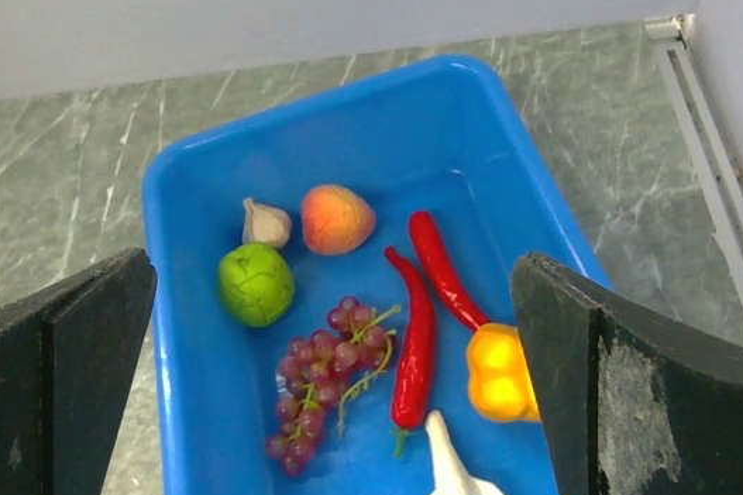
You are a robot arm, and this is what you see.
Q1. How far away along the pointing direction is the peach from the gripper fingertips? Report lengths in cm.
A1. 24.6

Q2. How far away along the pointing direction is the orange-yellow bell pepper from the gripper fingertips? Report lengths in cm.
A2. 8.3

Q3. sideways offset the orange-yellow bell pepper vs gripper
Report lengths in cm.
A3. 10.4 right

